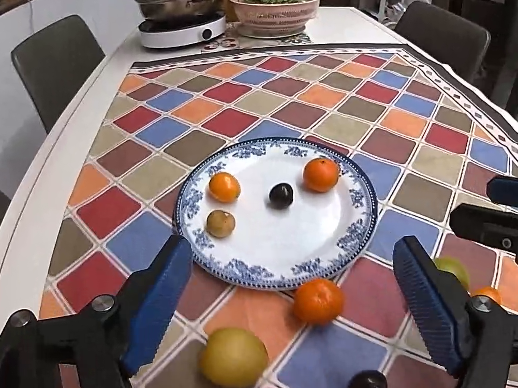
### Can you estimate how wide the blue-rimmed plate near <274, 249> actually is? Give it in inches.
Roughly 8.4 inches

